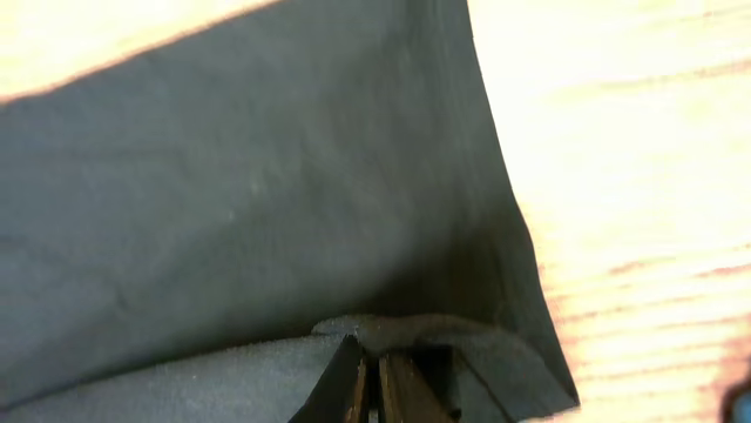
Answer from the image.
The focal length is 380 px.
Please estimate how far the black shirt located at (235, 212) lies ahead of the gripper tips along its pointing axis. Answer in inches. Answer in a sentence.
To be level with the black shirt located at (235, 212), the gripper must still advance 5 in.
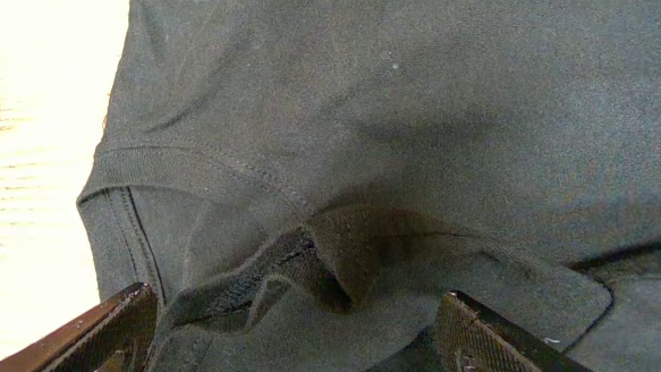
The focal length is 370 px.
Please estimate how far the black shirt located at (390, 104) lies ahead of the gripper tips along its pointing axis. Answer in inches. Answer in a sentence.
To be level with the black shirt located at (390, 104), the gripper must still advance 3 in.
